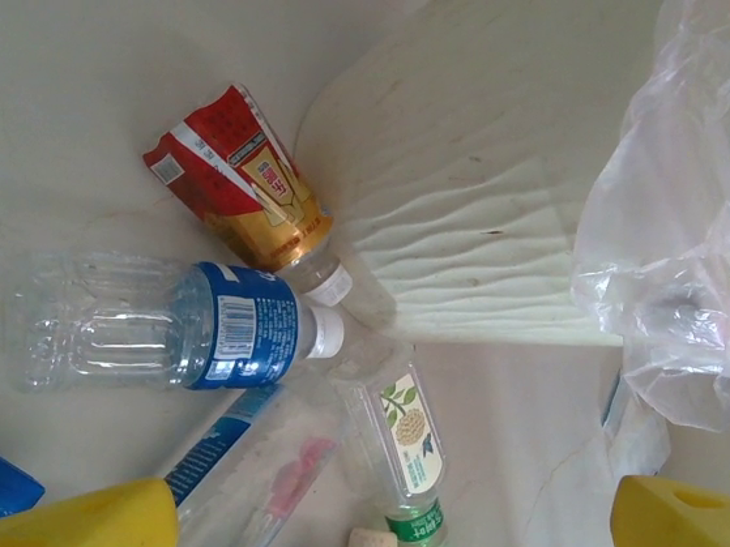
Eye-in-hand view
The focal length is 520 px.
**Going left to right through the image, is the blue-labelled bottle seen at (x=110, y=319) the first of the flower-printed label seen at (x=419, y=460) and the blue-labelled bottle seen at (x=110, y=319) you would count?**
yes

**Along a one-metre shelf, which could you line up more of, end to end: the blue-labelled bottle seen at (x=110, y=319) or the flower-printed label seen at (x=419, y=460)?**
the flower-printed label

**From one position equally far from both, which of the blue-labelled bottle seen at (x=110, y=319) or the flower-printed label seen at (x=419, y=460) would only fit entirely in the frame at a wider zoom?**
the blue-labelled bottle

**Which side edge, right or left, would the blue label seen at (x=255, y=303) leave the frame through if it took the shortest horizontal path out?**
left

**Pushing a blind up over this picture from the bottom, which disappears first: the blue-labelled bottle seen at (x=110, y=319) or the flower-printed label seen at (x=419, y=460)?**
the flower-printed label

**A laser rangefinder at the camera fires one pulse that strikes both the flower-printed label seen at (x=419, y=460) and the blue-labelled bottle seen at (x=110, y=319). Does the reflection off the flower-printed label seen at (x=419, y=460) come back earlier?**
no

